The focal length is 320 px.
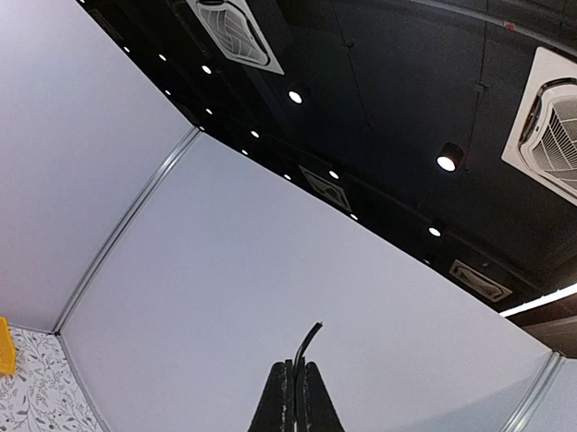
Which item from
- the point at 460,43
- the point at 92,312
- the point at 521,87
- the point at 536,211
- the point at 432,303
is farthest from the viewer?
the point at 536,211

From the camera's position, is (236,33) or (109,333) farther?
(236,33)

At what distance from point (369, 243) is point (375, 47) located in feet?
6.706

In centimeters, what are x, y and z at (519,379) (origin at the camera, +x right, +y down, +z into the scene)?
(46.5, 33.4, 45.9)

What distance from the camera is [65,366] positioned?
0.794 m

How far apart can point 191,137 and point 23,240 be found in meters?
0.668

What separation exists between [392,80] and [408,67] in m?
0.208

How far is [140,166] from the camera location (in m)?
0.952

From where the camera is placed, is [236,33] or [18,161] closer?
[18,161]

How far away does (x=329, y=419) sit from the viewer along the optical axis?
6.2cm

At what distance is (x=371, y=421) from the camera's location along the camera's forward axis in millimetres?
538

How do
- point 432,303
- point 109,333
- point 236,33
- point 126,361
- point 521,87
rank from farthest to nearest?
point 236,33
point 521,87
point 109,333
point 126,361
point 432,303

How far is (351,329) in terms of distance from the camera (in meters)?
0.632

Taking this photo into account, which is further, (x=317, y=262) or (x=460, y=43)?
(x=460, y=43)

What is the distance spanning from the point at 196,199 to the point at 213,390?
54.6 centimetres

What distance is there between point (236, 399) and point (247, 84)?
11.251 ft

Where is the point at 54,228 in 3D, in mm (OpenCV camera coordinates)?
(-735, 41, 801)

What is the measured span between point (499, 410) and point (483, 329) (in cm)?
18.2

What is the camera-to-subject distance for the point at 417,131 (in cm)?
248.4

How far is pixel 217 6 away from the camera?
247.3cm

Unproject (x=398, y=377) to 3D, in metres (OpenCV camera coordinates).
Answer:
(0.224, 0.328, 0.557)

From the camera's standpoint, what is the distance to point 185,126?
1006 mm

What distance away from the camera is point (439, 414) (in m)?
0.495
